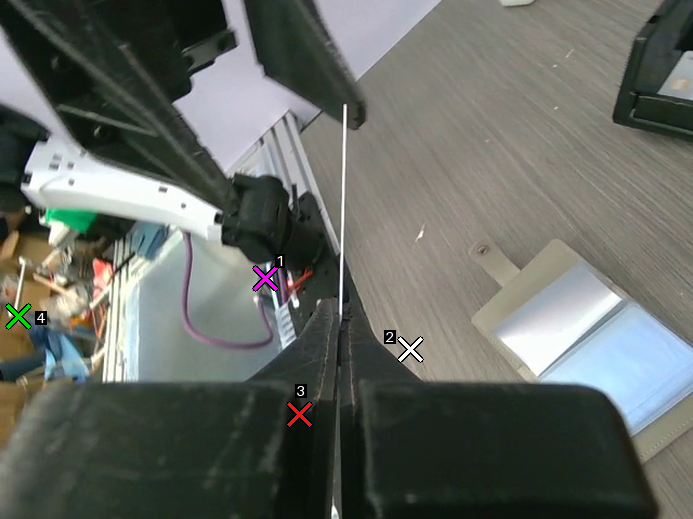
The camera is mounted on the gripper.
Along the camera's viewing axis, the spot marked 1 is 61.8 cm out.
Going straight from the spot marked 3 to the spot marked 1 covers 58.8 cm.
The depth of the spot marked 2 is 43.2 cm.
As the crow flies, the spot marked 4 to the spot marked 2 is 325.1 cm.
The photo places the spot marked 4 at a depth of 277.2 cm.
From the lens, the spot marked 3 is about 4.2 cm away.
